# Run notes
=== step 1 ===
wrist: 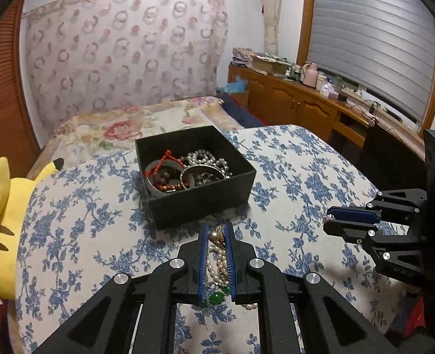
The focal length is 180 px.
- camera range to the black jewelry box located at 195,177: 26 cm
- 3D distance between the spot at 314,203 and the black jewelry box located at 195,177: 19 cm
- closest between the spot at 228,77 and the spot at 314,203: The spot at 314,203
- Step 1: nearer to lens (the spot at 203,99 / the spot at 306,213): The spot at 306,213
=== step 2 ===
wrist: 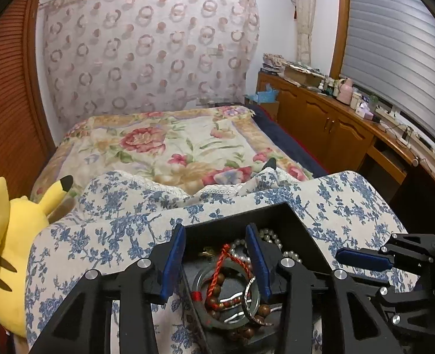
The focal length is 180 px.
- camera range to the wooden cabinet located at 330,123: 122 cm
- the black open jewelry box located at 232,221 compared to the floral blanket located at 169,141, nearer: The black open jewelry box
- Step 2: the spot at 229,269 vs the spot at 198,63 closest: The spot at 229,269
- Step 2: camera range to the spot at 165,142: 91 cm
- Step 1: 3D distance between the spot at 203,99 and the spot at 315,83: 105 cm
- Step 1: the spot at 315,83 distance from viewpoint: 136 cm
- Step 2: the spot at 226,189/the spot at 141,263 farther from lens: The spot at 226,189
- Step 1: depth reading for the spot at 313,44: 137 cm
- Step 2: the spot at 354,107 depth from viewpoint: 113 cm
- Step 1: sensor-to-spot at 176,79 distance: 186 cm
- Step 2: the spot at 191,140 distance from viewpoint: 95 cm
